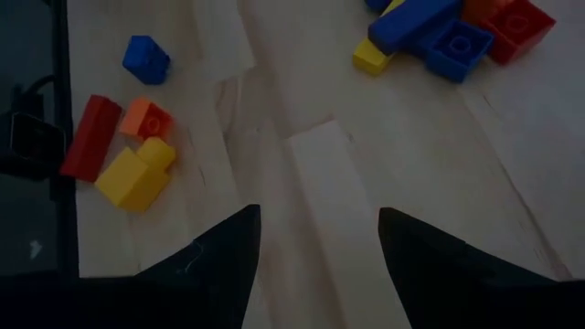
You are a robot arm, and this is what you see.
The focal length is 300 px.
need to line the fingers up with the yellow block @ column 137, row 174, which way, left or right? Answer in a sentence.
To line up with the yellow block @ column 137, row 174, the gripper must shift left.
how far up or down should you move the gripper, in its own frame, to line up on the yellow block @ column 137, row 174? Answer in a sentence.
For the arm to point straight at the yellow block @ column 137, row 174, its up/down shift in the end effector's frame is 1.1 inches down.
